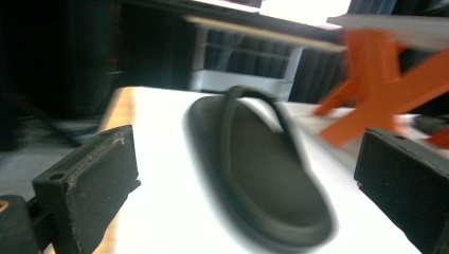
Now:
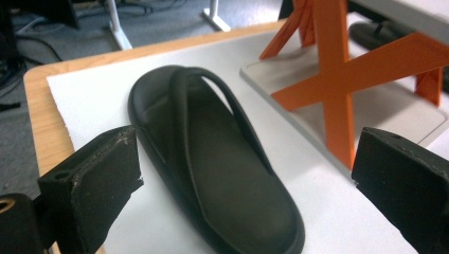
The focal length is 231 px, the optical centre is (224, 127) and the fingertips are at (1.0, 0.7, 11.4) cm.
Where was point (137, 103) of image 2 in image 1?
[196, 109]
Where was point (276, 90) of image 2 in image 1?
[325, 127]
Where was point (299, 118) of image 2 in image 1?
[345, 152]
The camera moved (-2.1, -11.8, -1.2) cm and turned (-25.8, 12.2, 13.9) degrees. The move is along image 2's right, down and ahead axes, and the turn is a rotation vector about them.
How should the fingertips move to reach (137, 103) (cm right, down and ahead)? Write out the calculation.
Match in image 1: (196, 109)
Lens distortion: small
With the camera's turn undone = (196, 109) rotated by (25.8, -12.2, -13.9) degrees = (116, 5)
Disparity in y = 5 - 103 = -98 px
Pixels from centre = 5 - 127 = -122 px
Depth = (focal length * move down - pixels from centre * move ahead) / disparity = (231 * (-11.8) - (-122) * (-1.2)) / (-98) = (-2725.8 - 146.4) / (-98) = -2872.2 / (-98) = 29.3 cm
Right of the camera = (x - centre x) * depth / focal length = (137 - 224) * 29.3 / 231 = -11.0 cm
Down from the camera = (y - centre y) * depth / focal length = (103 - 127) * 29.3 / 231 = -3.0 cm
Offset = (right, down, depth) - fingertips = (-11.0, -3.0, 29.3) - (1.0, 0.7, 11.4) = (-12.0, -3.7, 17.9) cm
Would the fingertips close on that exact spot? no
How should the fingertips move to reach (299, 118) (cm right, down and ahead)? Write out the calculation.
Match in image 1: (345, 152)
Lens distortion: small
With the camera's turn undone = (345, 152) rotated by (25.8, -12.2, -13.9) degrees = (284, 23)
Disparity in y = 23 - 118 = -95 px
Pixels from centre = 23 - 127 = -104 px
Depth = (focal length * move down - pixels from centre * move ahead) / disparity = (231 * (-11.8) - (-104) * (-1.2)) / (-95) = (-2725.8 - 124.8) / (-95) = -2850.6 / (-95) = 30.0 cm
Right of the camera = (x - centre x) * depth / focal length = (299 - 224) * 30.0 / 231 = 9.7 cm
Down from the camera = (y - centre y) * depth / focal length = (118 - 127) * 30.0 / 231 = -1.2 cm
Offset = (right, down, depth) - fingertips = (9.7, -1.2, 30.0) - (1.0, 0.7, 11.4) = (8.7, -1.9, 18.6) cm
Would the fingertips close on that exact spot? no
